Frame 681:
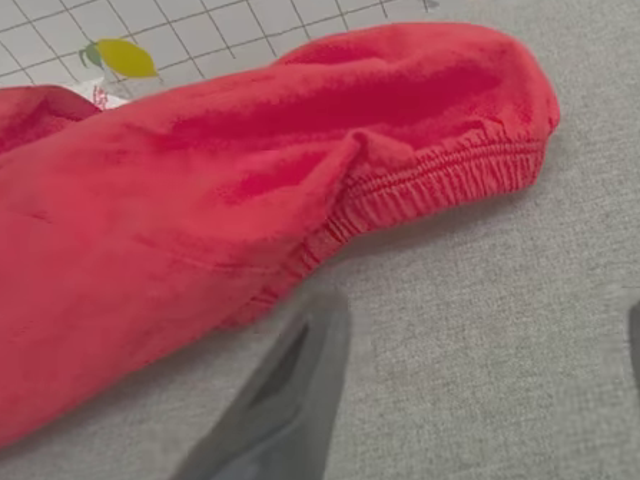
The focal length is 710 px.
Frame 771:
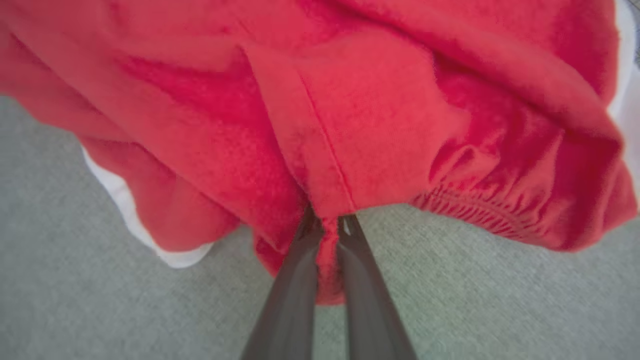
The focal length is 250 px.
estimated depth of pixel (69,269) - 4.0 in.
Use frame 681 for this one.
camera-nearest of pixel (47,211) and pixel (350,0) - Pixel (47,211).
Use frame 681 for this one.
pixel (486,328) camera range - 7.5 in.
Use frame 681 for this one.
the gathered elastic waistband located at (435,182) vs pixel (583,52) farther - Pixel (583,52).
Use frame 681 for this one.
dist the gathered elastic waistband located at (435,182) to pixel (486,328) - 1.9 in.
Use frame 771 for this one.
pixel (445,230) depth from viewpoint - 4.3 in.
